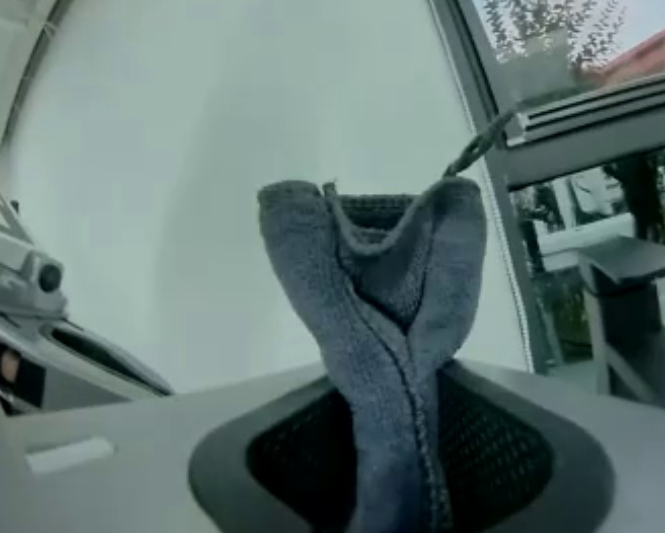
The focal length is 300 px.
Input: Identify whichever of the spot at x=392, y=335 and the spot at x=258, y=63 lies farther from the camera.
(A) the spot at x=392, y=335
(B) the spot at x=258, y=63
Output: (B) the spot at x=258, y=63
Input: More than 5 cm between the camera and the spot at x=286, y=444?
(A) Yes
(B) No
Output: (A) Yes
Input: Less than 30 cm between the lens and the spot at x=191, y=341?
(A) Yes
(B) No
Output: (B) No
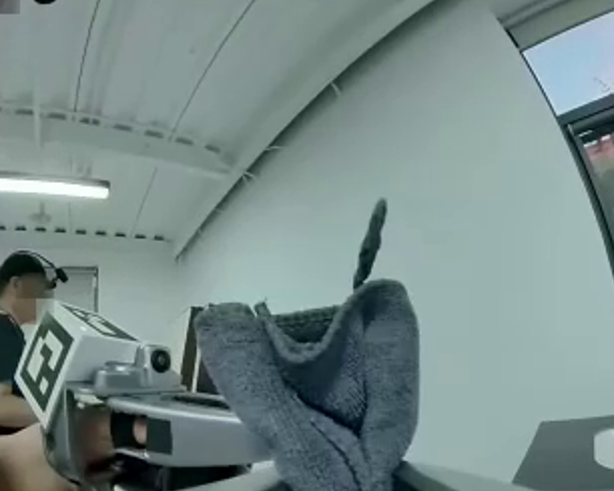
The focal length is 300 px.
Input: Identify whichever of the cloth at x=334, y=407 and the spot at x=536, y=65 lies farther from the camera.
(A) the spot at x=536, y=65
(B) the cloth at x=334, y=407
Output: (A) the spot at x=536, y=65
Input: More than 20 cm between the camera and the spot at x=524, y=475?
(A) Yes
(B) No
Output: (A) Yes
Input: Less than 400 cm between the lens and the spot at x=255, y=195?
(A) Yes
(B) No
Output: (A) Yes
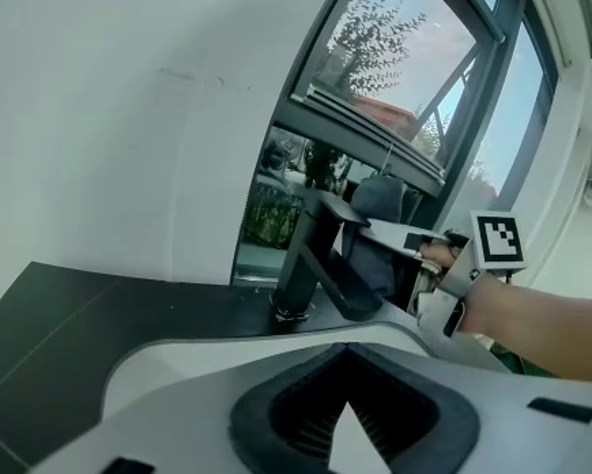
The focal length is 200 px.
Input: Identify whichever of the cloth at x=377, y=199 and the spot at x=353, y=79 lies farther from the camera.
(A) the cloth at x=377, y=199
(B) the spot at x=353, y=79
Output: (B) the spot at x=353, y=79
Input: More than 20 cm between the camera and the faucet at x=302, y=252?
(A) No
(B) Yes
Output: (B) Yes
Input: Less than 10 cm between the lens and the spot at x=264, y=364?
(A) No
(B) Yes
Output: (B) Yes
